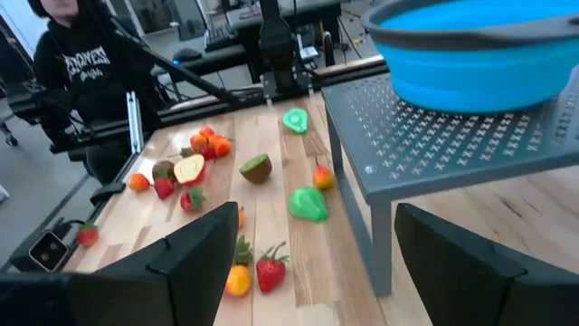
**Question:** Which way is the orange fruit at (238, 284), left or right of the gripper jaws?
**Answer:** From what I can see, left.

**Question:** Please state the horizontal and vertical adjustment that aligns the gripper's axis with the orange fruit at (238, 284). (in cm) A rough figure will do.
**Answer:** Shift 6 centimetres to the left and 17 centimetres down.

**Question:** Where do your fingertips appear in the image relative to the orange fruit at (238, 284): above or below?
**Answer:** In the image, the fingertips are above the orange fruit at (238, 284).

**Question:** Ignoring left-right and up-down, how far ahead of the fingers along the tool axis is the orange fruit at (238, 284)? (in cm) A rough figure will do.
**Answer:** The orange fruit at (238, 284): 14 centimetres.

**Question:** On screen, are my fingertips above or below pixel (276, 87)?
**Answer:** In the frame, the fingertips are below pixel (276, 87).

